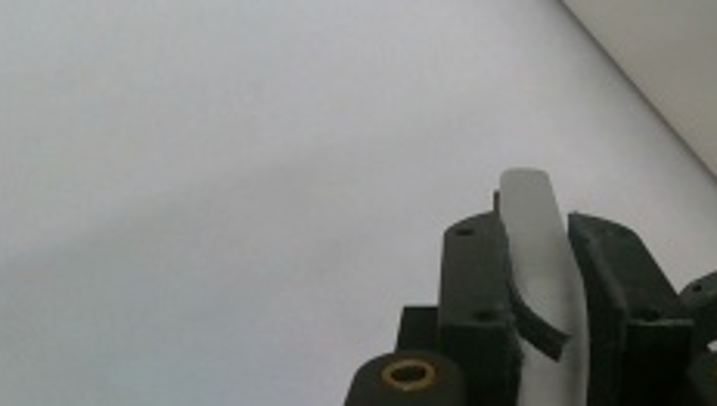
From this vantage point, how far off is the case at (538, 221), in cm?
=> 11.1
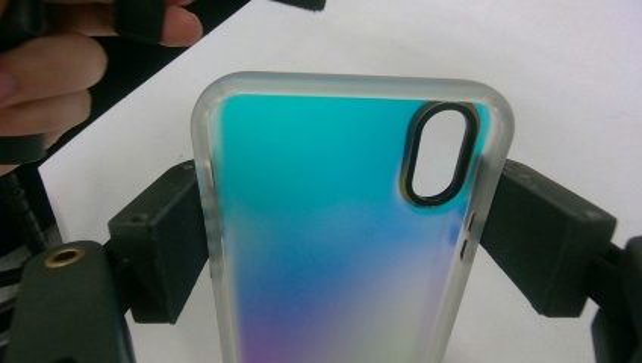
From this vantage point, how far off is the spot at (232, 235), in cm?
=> 9.0
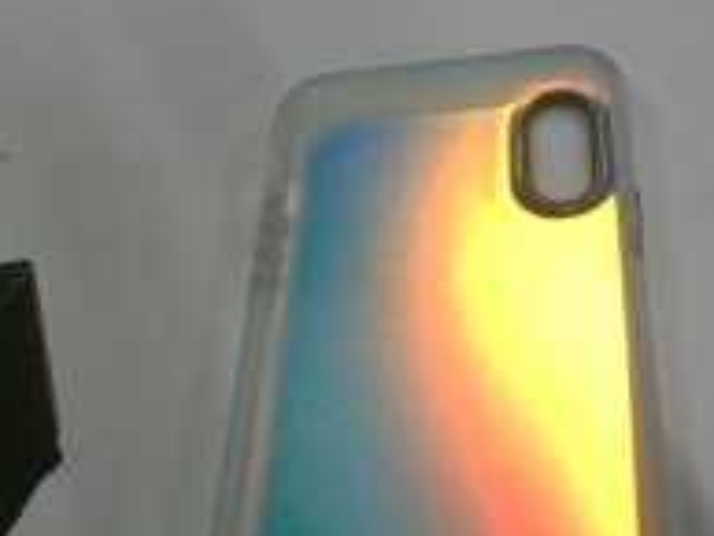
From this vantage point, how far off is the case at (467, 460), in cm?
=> 14.0
